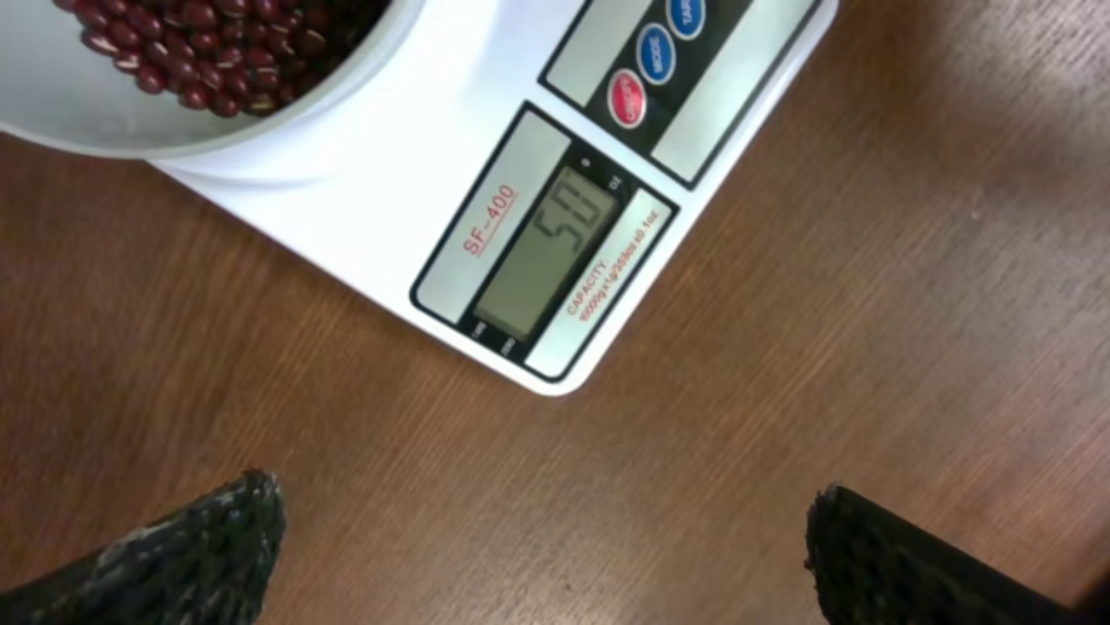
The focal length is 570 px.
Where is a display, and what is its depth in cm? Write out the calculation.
Location: (573, 217)
Endpoints: (502, 329), (592, 185)
Size in the image = √((592 − 502)² + (329 − 185)²) = 170 px
True size ≈ 5.2 cm
Depth = focal length × true size / size in the image = 570 × 5.2 / 170 = 17.4 cm
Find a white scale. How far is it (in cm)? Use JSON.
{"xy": [503, 214], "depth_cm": 16.6}
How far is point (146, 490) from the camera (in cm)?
20.7
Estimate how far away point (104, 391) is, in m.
0.200
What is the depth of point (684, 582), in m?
0.215
